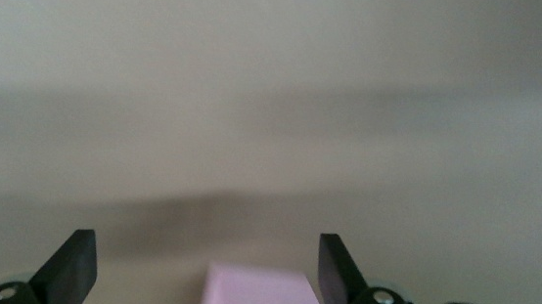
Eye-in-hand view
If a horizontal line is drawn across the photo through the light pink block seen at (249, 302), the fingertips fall above it.
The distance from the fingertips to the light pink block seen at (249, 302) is 0.06 m.
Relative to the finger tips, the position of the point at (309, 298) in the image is lower.
